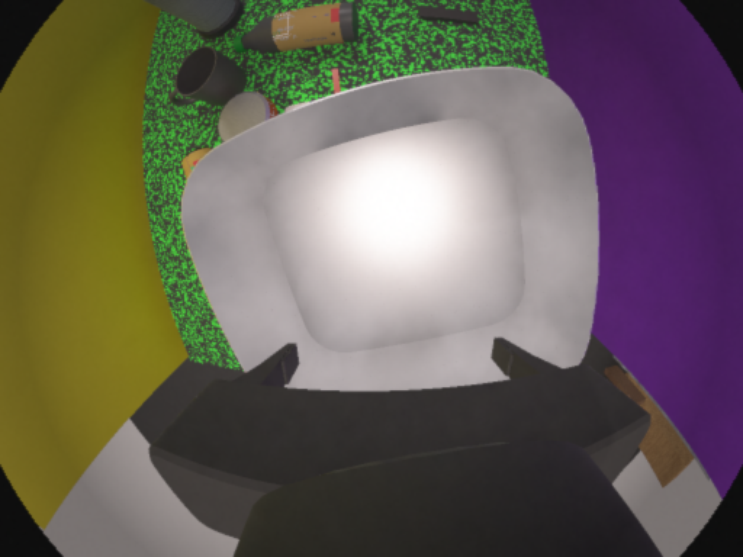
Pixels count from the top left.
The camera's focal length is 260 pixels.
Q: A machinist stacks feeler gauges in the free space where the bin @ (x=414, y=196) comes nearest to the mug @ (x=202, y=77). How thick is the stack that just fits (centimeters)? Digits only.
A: 14
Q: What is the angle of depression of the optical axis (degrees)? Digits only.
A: 69
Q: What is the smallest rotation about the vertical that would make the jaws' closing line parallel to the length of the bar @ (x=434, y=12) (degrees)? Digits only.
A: 0
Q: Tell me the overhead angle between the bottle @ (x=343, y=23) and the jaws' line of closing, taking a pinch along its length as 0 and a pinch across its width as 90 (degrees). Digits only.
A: 2
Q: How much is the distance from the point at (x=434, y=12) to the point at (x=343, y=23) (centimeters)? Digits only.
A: 14
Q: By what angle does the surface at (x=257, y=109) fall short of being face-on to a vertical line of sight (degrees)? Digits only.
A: 2
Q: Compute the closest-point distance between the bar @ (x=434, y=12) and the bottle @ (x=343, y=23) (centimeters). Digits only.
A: 8
